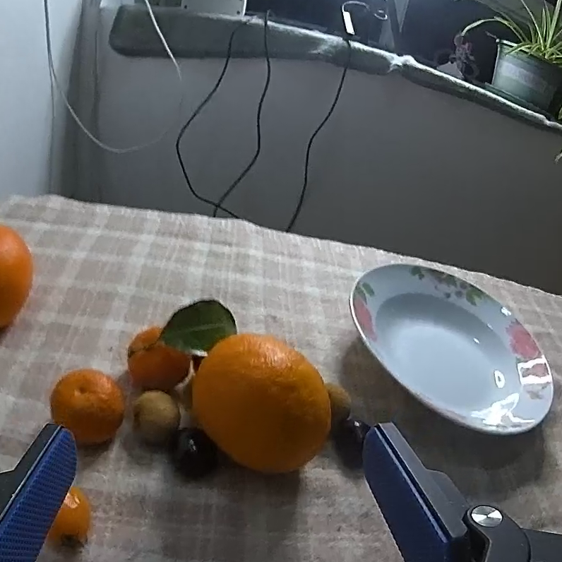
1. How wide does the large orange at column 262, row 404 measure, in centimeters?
6.8 cm
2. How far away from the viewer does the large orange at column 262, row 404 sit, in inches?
7.2 in
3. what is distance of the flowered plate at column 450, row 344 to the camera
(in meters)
0.319 m
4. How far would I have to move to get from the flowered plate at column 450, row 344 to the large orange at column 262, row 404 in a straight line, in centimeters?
21.8 cm
